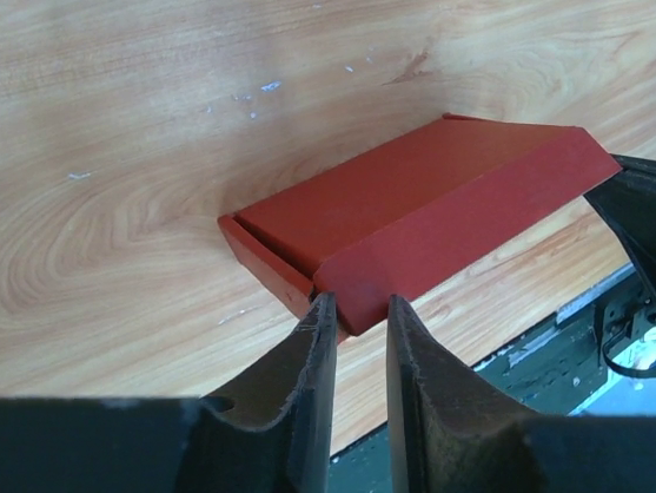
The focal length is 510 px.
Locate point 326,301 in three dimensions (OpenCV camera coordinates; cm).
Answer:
(0.0, 1.4, 13.3)

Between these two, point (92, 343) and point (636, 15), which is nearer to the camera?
point (92, 343)

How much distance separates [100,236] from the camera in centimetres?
19.5

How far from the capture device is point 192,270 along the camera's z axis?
0.715 ft

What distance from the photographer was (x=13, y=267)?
0.184 meters

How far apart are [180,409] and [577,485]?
0.026 metres

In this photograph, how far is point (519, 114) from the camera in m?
0.287

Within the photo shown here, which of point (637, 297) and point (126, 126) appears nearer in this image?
point (126, 126)

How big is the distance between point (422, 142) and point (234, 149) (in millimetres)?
82

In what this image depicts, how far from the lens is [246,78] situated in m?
0.202

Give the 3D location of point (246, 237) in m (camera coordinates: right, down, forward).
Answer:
(-0.029, -0.003, 0.190)

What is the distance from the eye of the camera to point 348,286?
0.474ft

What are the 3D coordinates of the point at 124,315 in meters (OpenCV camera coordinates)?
(-0.081, 0.027, 0.210)

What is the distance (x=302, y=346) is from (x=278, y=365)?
0.035ft

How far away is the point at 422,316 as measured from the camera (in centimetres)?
30.1

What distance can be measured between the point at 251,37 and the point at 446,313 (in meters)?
0.197

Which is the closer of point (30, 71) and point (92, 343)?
point (30, 71)

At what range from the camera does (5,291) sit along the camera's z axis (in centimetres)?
18.5

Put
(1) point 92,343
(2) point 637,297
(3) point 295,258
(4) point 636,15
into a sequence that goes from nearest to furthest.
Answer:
(3) point 295,258 < (1) point 92,343 < (4) point 636,15 < (2) point 637,297

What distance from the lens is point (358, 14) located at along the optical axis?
216 mm

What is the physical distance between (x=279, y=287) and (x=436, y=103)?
0.453ft

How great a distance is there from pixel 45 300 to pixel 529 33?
0.264m

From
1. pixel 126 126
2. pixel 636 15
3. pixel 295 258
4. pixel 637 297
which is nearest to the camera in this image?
pixel 295 258
